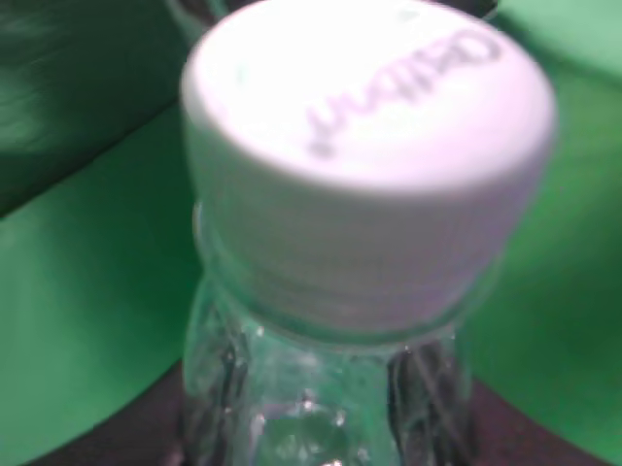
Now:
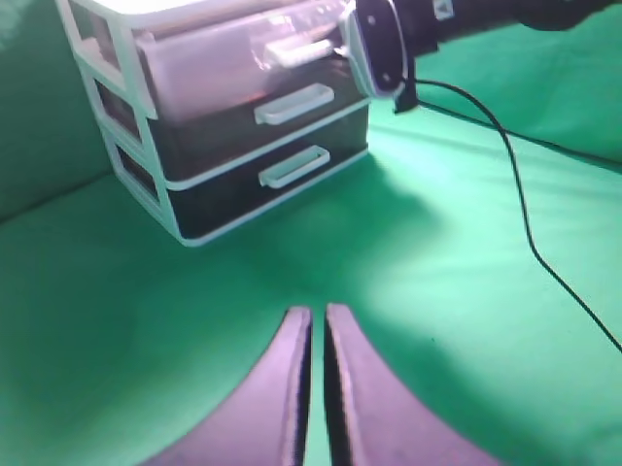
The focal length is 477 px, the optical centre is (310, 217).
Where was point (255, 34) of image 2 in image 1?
out of view
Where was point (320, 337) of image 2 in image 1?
moved
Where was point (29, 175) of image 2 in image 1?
[116, 98]
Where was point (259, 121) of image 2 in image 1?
out of view
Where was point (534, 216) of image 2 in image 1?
out of view
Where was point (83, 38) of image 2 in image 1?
out of view
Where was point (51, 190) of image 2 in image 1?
[141, 113]
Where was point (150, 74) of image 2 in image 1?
out of view
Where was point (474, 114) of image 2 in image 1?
out of view
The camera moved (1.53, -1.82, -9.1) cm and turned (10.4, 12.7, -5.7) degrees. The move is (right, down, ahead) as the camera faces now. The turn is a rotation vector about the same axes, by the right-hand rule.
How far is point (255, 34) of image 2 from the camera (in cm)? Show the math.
In image 1: out of view, so can't triangulate
Depth ~ 52.4 cm
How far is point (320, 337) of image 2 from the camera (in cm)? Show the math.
In image 1: it moved, so can't triangulate
Depth ~ 10.8 cm
